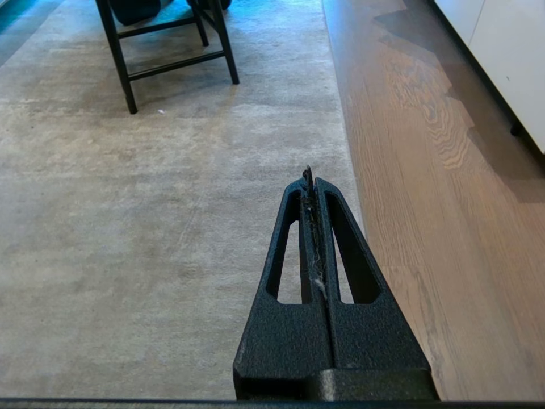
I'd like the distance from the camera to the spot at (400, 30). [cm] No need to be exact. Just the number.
165
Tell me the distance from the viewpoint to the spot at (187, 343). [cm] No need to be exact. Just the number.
77
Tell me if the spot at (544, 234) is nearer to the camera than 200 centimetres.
Yes
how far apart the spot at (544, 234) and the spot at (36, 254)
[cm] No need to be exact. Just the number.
130
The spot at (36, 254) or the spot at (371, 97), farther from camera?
spot at (371, 97)
